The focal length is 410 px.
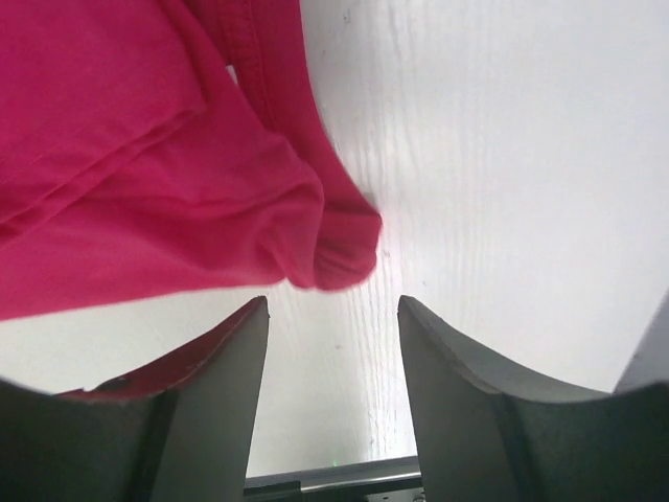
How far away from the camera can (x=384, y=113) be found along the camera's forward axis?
178 millimetres

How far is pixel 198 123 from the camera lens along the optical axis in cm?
16.1

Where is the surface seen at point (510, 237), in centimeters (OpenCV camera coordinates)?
(10.1, -0.9, 22.9)

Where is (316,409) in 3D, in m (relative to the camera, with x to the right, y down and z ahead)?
(-0.014, 0.127, 0.331)

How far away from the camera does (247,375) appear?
4.37 inches

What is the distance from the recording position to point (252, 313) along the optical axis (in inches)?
4.95

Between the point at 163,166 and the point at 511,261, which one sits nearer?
the point at 163,166

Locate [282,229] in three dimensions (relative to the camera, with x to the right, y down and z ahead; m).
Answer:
(-0.024, -0.011, 0.188)

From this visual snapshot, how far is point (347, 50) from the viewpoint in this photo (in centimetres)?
16.1

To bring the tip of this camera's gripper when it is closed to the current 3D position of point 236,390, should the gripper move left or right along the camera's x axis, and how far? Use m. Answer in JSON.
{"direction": "left", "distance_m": 0.022}

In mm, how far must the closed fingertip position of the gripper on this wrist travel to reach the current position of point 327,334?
131

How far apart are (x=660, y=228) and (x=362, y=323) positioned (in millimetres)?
189

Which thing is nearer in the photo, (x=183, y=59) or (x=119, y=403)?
(x=119, y=403)

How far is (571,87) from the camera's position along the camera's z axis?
0.589 ft

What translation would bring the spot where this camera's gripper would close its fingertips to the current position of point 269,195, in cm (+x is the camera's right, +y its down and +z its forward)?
(-2.7, -4.3, 2.5)

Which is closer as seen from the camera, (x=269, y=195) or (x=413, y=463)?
(x=269, y=195)

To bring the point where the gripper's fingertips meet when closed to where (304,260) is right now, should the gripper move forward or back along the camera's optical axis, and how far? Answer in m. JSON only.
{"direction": "forward", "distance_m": 0.047}

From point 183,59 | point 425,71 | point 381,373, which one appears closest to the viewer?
point 183,59

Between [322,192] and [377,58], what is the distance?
5.9 centimetres

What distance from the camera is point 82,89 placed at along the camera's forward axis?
15.3 centimetres

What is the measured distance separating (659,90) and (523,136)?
0.208 feet

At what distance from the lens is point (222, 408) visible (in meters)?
0.09

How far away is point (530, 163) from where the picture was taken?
0.659 feet

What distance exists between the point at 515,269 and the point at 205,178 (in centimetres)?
18.5

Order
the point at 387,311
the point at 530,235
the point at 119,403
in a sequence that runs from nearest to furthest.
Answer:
1. the point at 119,403
2. the point at 530,235
3. the point at 387,311

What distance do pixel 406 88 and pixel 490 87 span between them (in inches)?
1.50

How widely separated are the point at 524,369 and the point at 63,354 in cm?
29.8
